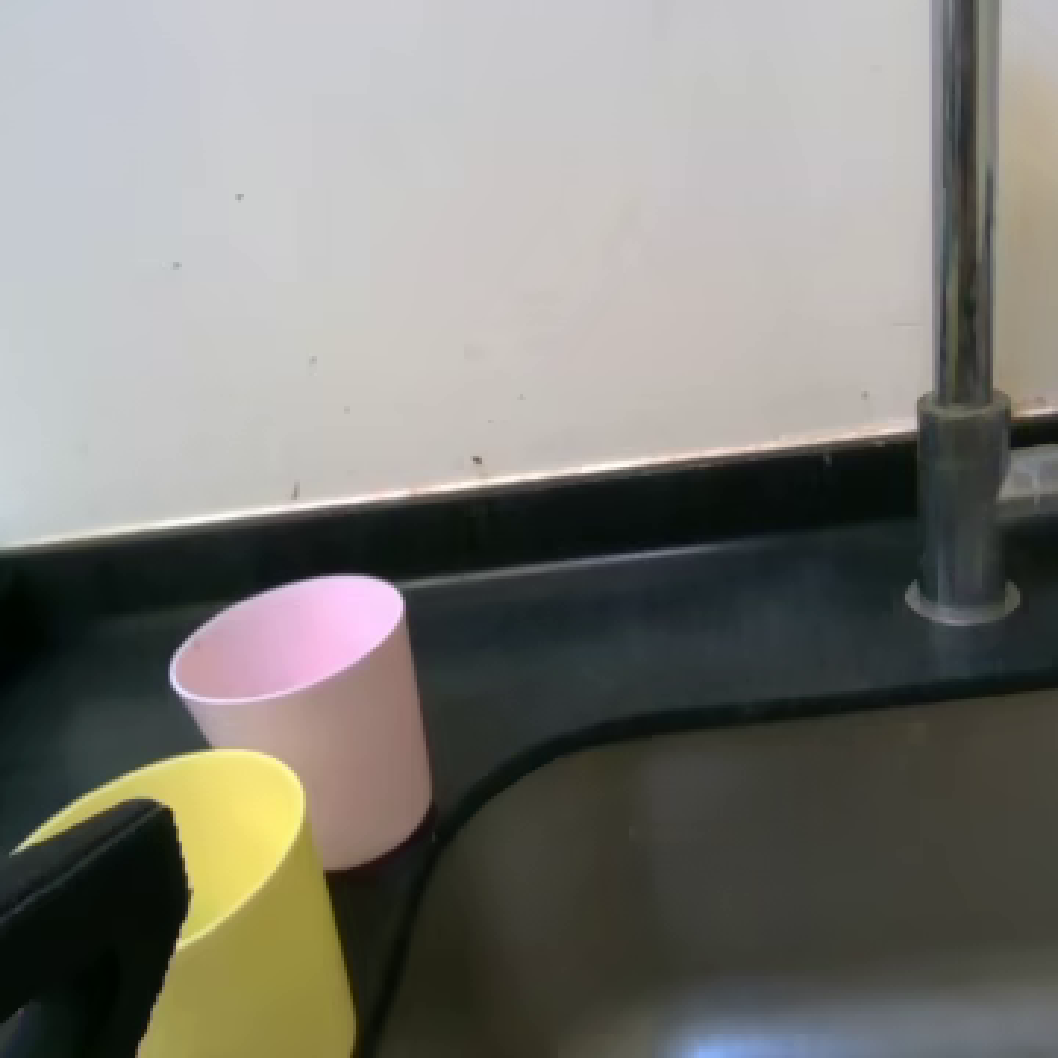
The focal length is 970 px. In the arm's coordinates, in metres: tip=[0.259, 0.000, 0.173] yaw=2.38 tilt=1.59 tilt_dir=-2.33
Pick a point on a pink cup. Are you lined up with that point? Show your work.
Pink cup: pixel (289, 703)
Spot straight below the gripper: below the picture
Error right in the picture: about -0.132 m
Error up in the picture: about 0.167 m
Picture right, in the arm's axes = (cos(yaw), sin(yaw)) = (cos(2.38), sin(2.38)) = (-0.724, 0.690)
Picture up, in the arm's axes = (-sin(yaw), cos(yaw)) = (-0.690, -0.724)
Move = error right * picture right + error up * picture up = -0.132 * (-0.724, 0.690) + 0.167 * (-0.690, -0.724) = (-0.020, -0.212) m
New position = tip + move = (0.259, 0.000) + (-0.020, -0.212) = (0.239, -0.212) m
Distance to move = sqrt((-0.020)^2 + (-0.212)^2) = 0.213 m
Lined up (within 0.02 m)? 0.213 >= 0.02, so no
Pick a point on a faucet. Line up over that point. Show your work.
Faucet: pixel (994, 486)
Spot straight below the gripper: below the picture
Error right in the picture: about 0.119 m
Error up in the picture: about 0.293 m
Picture right, in the arm's axes = (cos(yaw), sin(yaw)) = (cos(2.38), sin(2.38)) = (-0.724, 0.690)
Picture up, in the arm's axes = (-sin(yaw), cos(yaw)) = (-0.690, -0.724)
Move = error right * picture right + error up * picture up = 0.119 * (-0.724, 0.690) + 0.293 * (-0.690, -0.724) = (-0.288, -0.130) m
New position = tip + move = (0.259, 0.000) + (-0.288, -0.130) = (-0.029, -0.130) m
Distance to move = sqrt((-0.288)^2 + (-0.130)^2) = 0.316 m
Lined up before moving (within 0.02 m)? 0.316 >= 0.02, so no
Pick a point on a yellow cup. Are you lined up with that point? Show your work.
Yellow cup: pixel (257, 994)
Spot straight below the gripper: below the picture
Error right in the picture: about -0.114 m
Error up in the picture: about 0.078 m
Picture right, in the arm's axes = (cos(yaw), sin(yaw)) = (cos(2.38), sin(2.38)) = (-0.724, 0.690)
Picture up, in the arm's axes = (-sin(yaw), cos(yaw)) = (-0.690, -0.724)
Move = error right * picture right + error up * picture up = -0.114 * (-0.724, 0.690) + 0.078 * (-0.690, -0.724) = (0.029, -0.135) m
New position = tip + move = (0.259, 0.000) + (0.029, -0.135) = (0.288, -0.135) m
Distance to move = sqrt(0.029^2 + (-0.135)^2) = 0.138 m
Lined up (within 0.02 m)? 0.138 >= 0.02, so no
